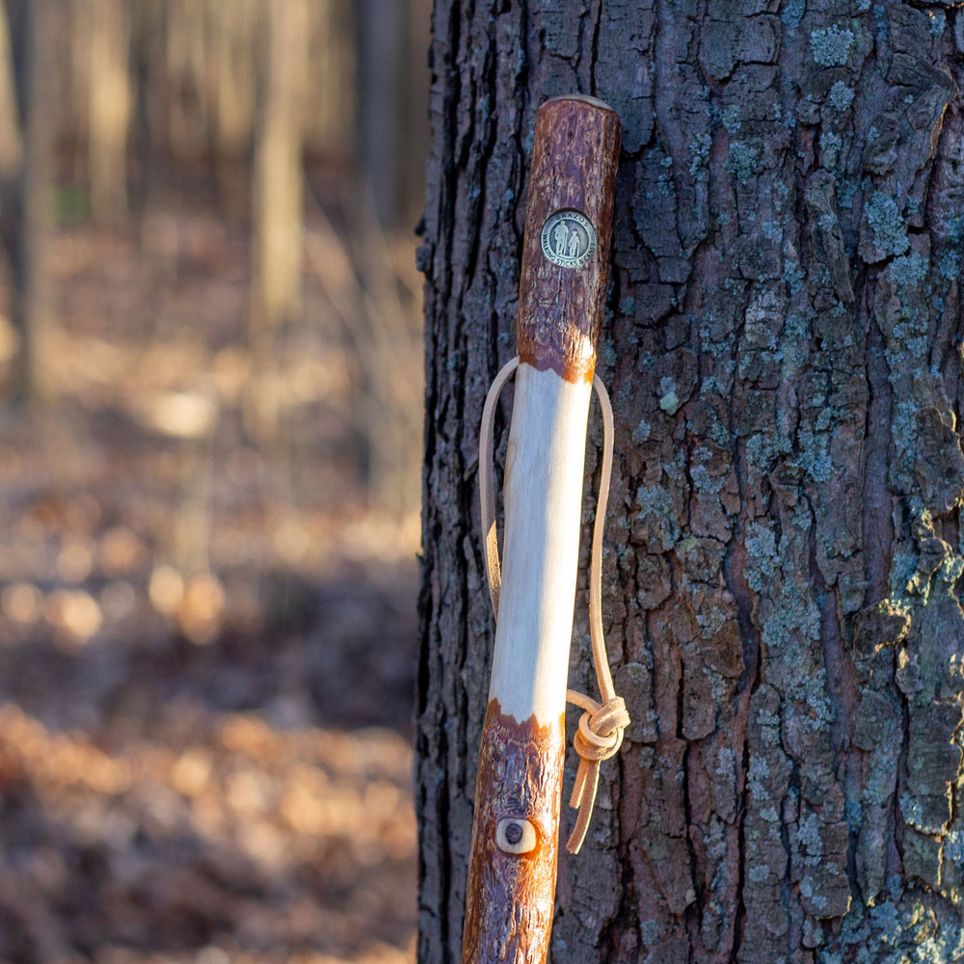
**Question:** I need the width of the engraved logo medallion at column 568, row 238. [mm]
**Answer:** ~21 mm

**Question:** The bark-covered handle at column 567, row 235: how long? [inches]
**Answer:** ~4.1 in

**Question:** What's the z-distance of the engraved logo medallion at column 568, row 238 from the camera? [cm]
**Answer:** ~51.4 cm

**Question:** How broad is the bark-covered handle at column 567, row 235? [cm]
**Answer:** ~3.2 cm

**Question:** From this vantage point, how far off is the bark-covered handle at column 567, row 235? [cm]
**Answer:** ~51.4 cm

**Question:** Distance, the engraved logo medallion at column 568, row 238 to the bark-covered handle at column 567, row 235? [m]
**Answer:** ~0.001 m

